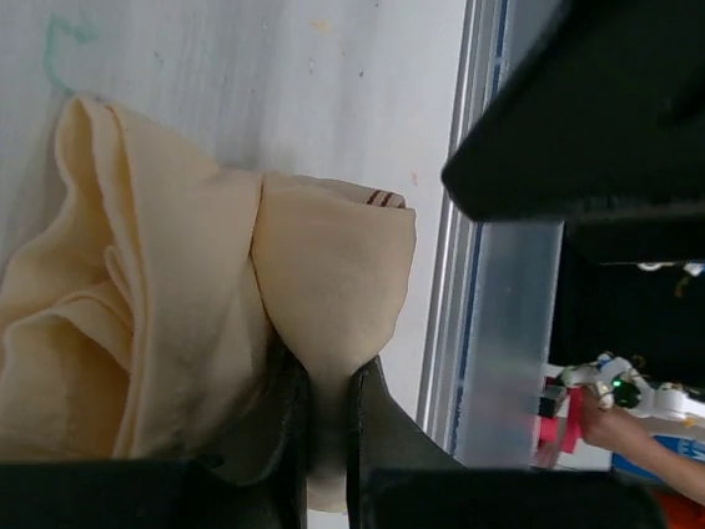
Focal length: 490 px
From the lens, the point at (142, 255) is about 0.097 meters away.
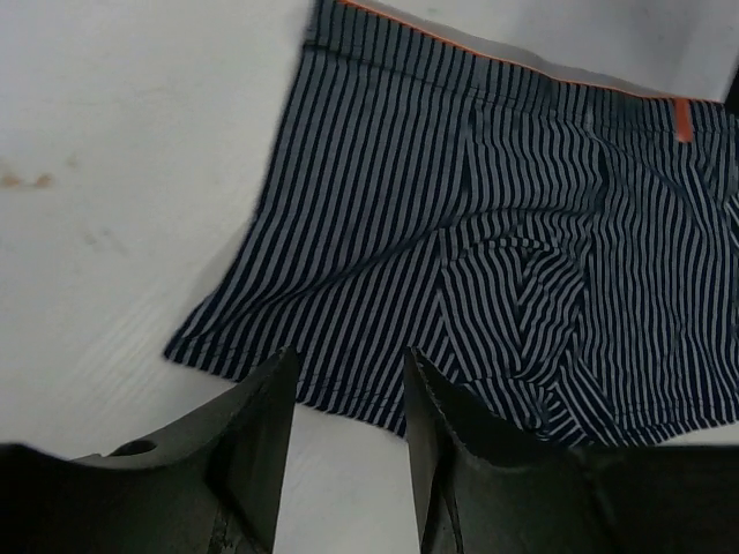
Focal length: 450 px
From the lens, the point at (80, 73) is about 0.214 meters away.
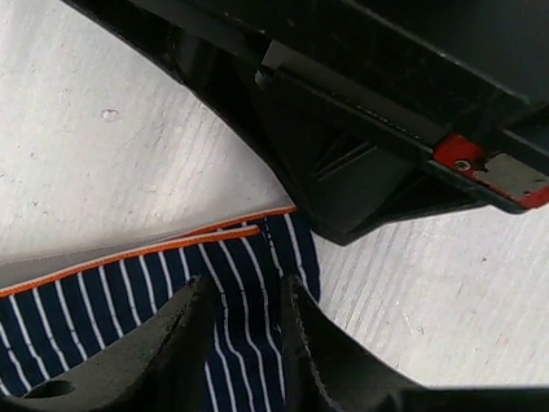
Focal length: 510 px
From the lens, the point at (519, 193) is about 0.078 meters away.
